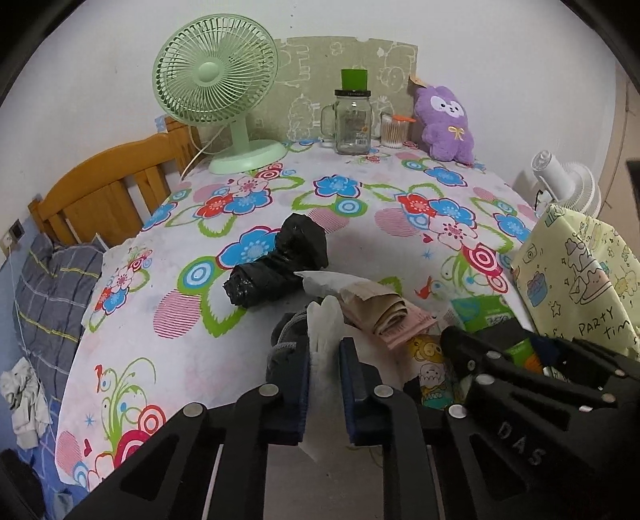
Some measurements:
| pixel x=126, y=349 distance to camera | 174 millimeters |
| proximity winner pixel x=281, y=182 vs pixel x=469, y=342 | pixel x=469, y=342 |
| more distant of pixel x=248, y=269 / pixel x=283, y=451 | pixel x=248, y=269 |
| closest to lens, pixel x=147, y=280 or pixel x=375, y=335 | pixel x=375, y=335 |
| Euclidean pixel x=283, y=451–pixel x=375, y=335 | 96 millimeters |
